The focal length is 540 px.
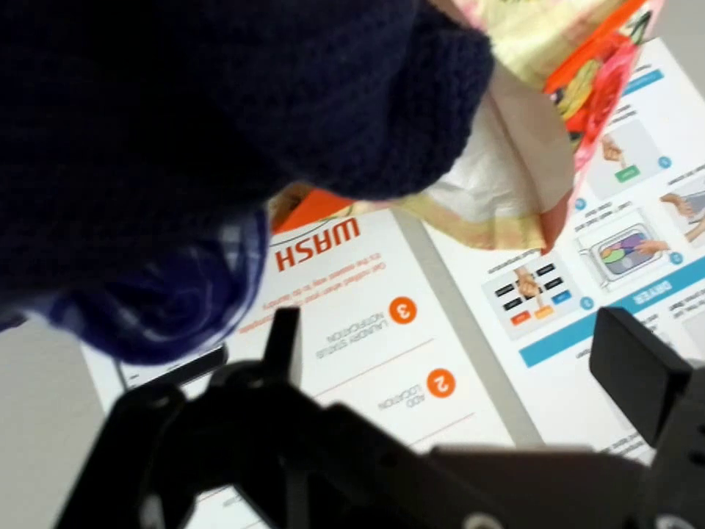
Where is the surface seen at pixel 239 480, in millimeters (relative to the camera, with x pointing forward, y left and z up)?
(113, 24, -46)

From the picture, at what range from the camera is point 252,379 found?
0.386ft

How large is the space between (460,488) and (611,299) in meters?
0.648

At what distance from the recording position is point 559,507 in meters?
0.083

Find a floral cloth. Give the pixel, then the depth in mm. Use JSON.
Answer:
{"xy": [593, 81], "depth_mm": 245}

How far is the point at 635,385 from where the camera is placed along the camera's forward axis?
0.142m

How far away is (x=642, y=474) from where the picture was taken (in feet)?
0.296

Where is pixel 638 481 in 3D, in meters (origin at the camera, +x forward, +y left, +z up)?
(0.091, -0.048, -0.036)

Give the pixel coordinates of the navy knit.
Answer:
(164, 110)

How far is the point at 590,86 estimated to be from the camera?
0.811 feet

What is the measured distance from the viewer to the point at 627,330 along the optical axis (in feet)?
0.492

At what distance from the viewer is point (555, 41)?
237mm

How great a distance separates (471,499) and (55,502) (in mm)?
638

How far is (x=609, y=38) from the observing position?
228 millimetres

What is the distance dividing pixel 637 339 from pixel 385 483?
9.7 cm

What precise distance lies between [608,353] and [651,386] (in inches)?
1.06
